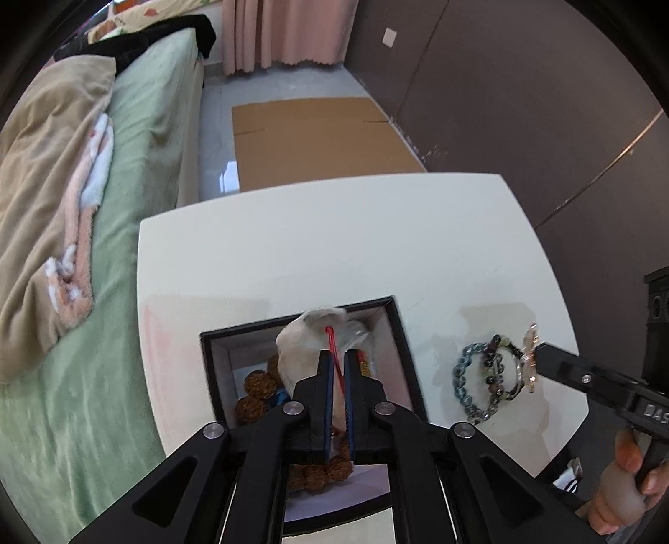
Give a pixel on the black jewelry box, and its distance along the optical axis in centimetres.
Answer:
[401, 335], 13.8 centimeters
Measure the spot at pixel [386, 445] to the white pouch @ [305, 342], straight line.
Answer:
roughly 7.3 centimeters
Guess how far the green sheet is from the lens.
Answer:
roughly 20.2 centimeters
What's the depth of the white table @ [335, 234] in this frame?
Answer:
roughly 21.6 centimeters
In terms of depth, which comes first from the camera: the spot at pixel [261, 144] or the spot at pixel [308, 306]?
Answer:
the spot at pixel [308, 306]
